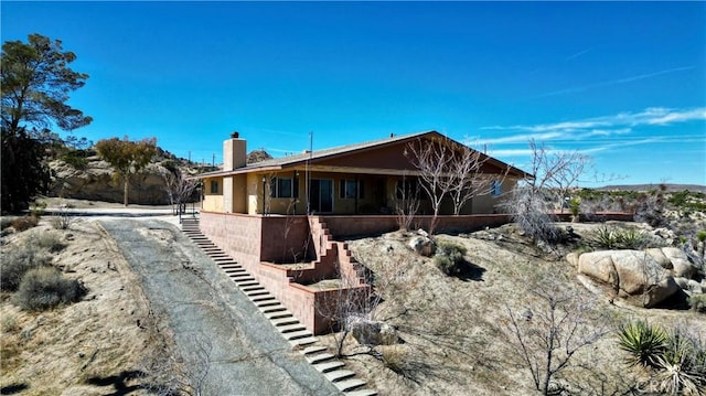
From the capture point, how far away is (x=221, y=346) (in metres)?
11.9

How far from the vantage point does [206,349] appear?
1170 cm

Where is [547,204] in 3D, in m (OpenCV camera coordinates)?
(11.14, 0.38, 23.98)

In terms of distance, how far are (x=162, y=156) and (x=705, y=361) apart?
5853 cm

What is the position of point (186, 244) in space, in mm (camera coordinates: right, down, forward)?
(-8052, 2247, 20328)

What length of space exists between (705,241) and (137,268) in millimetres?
26753

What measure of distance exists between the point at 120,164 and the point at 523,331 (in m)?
37.2

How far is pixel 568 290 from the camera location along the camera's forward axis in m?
16.2

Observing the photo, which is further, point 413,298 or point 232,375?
point 413,298

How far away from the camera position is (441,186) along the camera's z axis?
22.1m

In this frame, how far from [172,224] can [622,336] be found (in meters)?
22.4

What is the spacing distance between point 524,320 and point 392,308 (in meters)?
4.46

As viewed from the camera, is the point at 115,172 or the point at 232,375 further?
the point at 115,172

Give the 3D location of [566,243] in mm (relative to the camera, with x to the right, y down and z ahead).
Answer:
(10225, 2167, 20078)

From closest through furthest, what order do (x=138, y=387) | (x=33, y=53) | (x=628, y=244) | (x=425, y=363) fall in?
(x=138, y=387) < (x=425, y=363) < (x=628, y=244) < (x=33, y=53)

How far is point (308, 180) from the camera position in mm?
19516

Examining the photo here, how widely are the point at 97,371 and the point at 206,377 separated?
290 centimetres

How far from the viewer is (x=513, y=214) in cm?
2261

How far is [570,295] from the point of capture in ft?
51.3

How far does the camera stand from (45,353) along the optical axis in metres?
11.8

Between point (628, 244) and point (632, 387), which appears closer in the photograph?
point (632, 387)

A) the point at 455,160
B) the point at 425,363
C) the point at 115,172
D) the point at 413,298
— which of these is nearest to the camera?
the point at 425,363

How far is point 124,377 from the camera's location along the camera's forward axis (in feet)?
34.0
